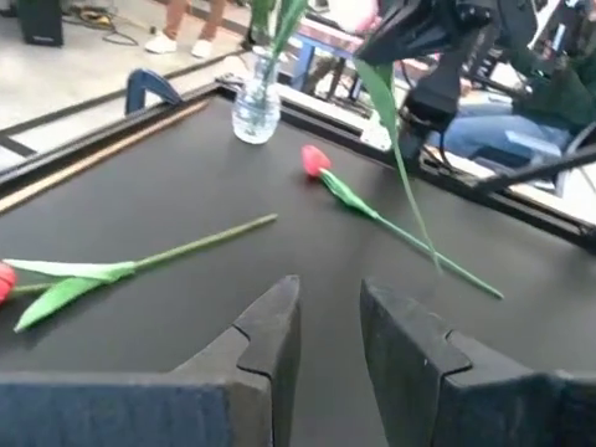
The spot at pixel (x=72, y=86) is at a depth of 255 cm.
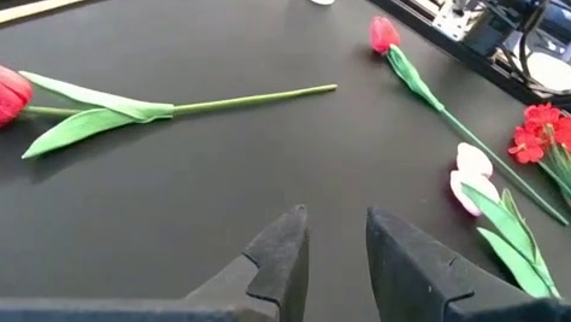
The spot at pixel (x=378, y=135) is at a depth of 39 cm.
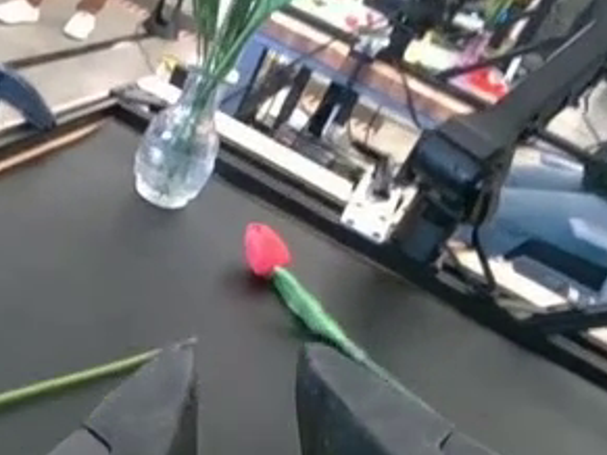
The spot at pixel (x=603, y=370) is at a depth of 71 cm.
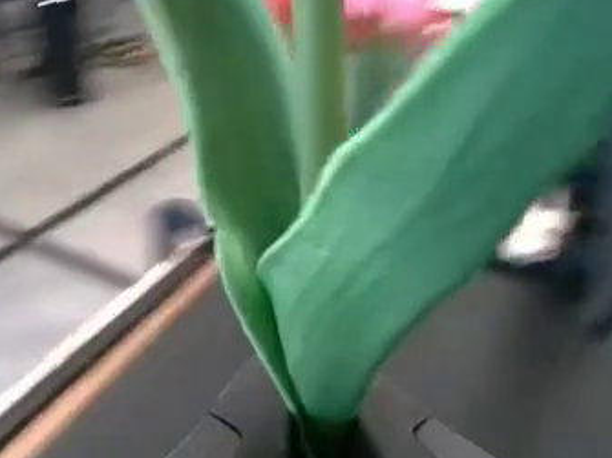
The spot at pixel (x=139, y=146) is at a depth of 293 cm.
